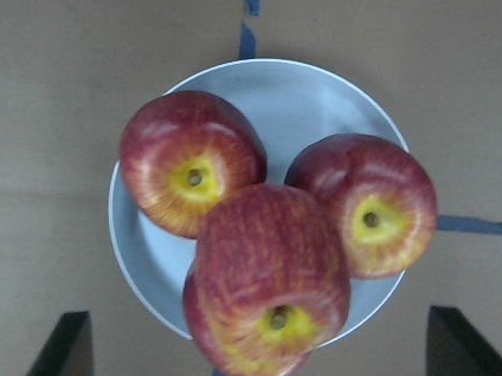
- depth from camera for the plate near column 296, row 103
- Roughly 0.33 metres
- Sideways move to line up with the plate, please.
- 0.04 metres right
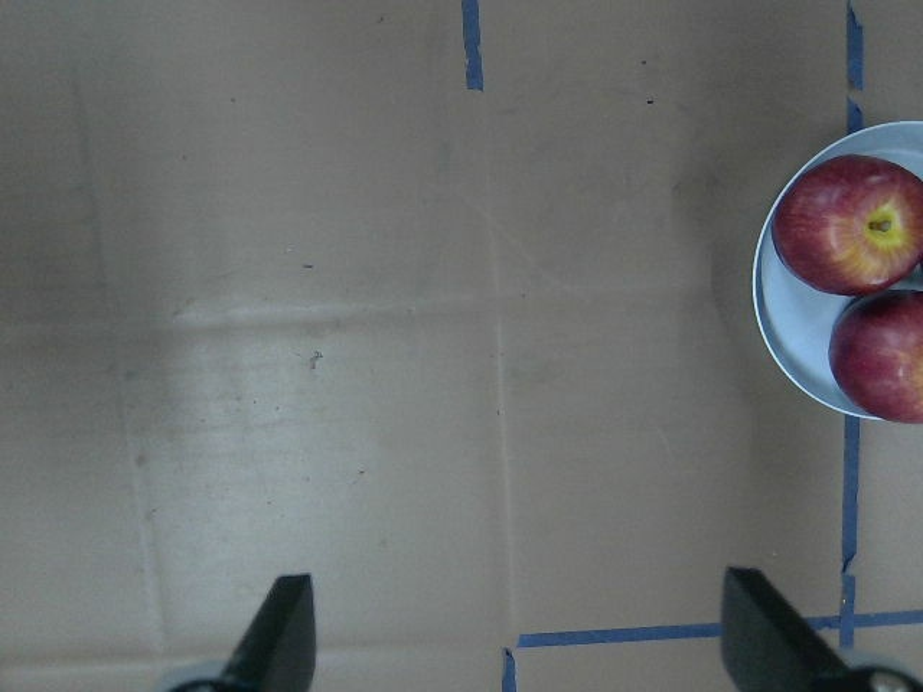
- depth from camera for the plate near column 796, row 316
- Roughly 0.43 metres
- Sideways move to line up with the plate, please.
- 0.20 metres right
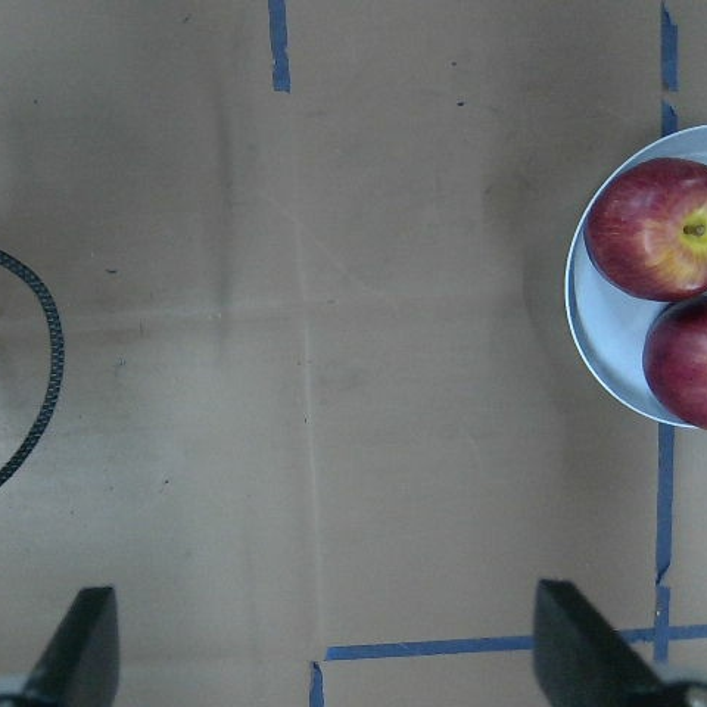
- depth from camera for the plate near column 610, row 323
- Roughly 0.43 metres
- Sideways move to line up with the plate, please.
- 0.20 metres right
